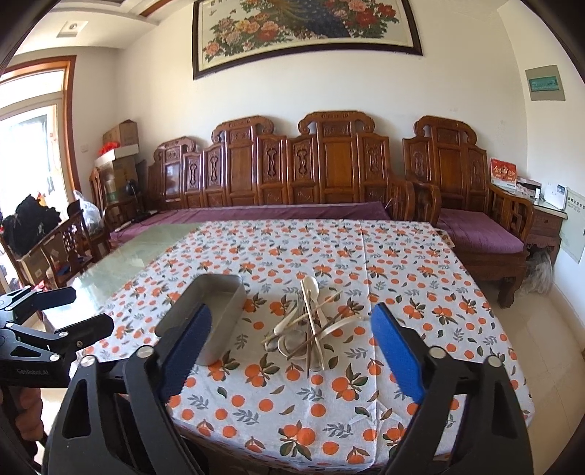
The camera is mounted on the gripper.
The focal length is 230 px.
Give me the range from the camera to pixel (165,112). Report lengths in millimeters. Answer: 1589mm
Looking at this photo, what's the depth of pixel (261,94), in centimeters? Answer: 139.3cm
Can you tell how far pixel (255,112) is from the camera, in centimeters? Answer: 146.5cm
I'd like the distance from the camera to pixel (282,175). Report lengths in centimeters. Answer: 152.8cm
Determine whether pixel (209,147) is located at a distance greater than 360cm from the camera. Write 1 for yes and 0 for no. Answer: 0
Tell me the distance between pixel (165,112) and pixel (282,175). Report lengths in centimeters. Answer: 135.0cm
